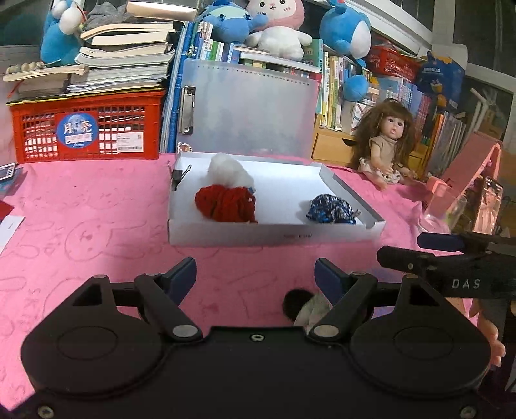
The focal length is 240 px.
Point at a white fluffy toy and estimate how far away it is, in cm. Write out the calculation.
Pixel: (227, 172)
Endpoints: (208, 166), (249, 174)
Size in the image = √((249 − 208)² + (174 − 166)²) = 42 px
Real size ≈ 5.7 cm
Depth = focal length × real size ÷ size in the image = 240 × 5.7 ÷ 42 = 32.6 cm
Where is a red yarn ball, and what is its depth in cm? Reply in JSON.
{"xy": [226, 205], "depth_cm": 28.5}
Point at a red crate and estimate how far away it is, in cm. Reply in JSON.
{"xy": [87, 129], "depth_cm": 39.4}
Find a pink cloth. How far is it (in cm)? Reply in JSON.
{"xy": [97, 226], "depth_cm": 25.4}
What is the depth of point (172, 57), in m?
0.392
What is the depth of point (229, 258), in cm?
25.8
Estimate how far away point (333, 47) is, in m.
0.543
